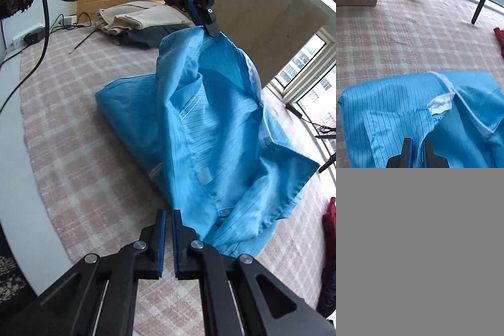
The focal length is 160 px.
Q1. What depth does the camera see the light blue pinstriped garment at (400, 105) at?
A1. About 192 millimeters.

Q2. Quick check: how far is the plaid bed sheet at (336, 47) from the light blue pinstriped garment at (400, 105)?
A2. About 166 millimeters.

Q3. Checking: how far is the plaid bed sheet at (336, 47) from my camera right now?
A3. About 256 millimeters.

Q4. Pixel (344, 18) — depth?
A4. About 287 millimeters.

